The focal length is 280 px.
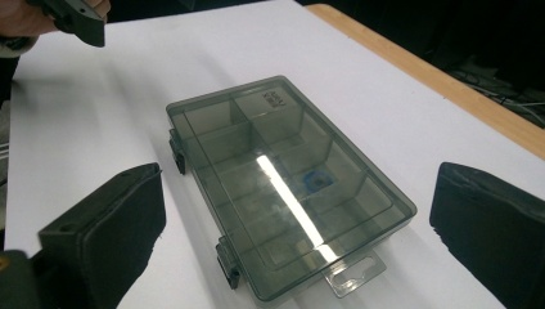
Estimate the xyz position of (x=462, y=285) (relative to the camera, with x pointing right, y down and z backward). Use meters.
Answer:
(0.149, 0.103, -0.218)

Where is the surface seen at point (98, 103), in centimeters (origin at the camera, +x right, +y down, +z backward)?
(-20.7, -6.0, -33.1)

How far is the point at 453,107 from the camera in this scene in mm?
374

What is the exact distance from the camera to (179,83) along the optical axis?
0.371 m

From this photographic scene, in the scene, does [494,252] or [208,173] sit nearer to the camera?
[494,252]

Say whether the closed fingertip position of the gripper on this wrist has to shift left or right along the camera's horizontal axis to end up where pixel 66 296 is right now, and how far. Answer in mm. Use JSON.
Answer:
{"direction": "left", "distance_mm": 50}

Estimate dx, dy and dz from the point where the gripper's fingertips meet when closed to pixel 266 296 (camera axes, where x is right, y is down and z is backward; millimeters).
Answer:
(-12, 74, -46)

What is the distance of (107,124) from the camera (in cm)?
30.8

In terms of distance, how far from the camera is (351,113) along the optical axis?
351 millimetres

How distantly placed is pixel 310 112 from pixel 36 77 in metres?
0.351

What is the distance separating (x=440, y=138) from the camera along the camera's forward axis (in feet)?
1.085

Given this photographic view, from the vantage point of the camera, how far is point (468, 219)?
7.4 cm

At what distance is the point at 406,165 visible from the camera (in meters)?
0.298

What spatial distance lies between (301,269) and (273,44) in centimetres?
38.3

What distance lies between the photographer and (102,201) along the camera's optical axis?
64 millimetres

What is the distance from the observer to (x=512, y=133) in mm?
374

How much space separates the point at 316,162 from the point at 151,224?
205 mm

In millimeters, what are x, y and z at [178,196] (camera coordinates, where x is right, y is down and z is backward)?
(-85, 38, -254)

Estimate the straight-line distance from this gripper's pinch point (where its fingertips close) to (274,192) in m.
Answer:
0.106

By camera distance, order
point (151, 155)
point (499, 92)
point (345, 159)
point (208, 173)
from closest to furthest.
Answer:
point (208, 173) < point (345, 159) < point (151, 155) < point (499, 92)

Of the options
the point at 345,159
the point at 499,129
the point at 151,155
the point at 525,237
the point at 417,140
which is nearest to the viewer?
the point at 525,237

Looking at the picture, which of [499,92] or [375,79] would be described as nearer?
[375,79]

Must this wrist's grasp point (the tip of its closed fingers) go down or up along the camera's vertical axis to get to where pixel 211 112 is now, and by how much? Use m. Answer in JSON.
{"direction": "up", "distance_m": 0.048}

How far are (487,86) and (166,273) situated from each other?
205.5 cm

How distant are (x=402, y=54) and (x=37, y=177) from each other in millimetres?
558

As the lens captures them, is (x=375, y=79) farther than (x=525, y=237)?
Yes

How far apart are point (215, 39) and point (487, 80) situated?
1.917m
